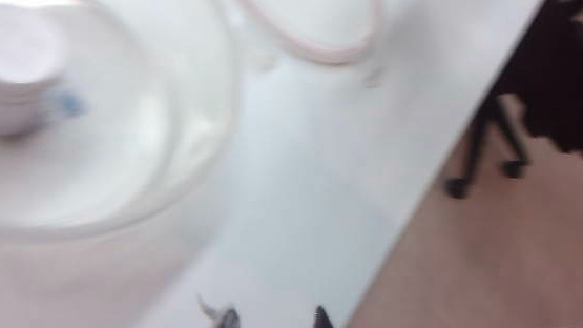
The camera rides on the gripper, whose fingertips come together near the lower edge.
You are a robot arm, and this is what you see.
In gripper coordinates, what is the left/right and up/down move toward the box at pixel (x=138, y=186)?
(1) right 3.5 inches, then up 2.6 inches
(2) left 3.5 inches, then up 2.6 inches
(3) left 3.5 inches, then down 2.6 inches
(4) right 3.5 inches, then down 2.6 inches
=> 3
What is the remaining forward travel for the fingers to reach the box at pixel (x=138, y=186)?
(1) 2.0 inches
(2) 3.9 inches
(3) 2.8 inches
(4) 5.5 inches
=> 4
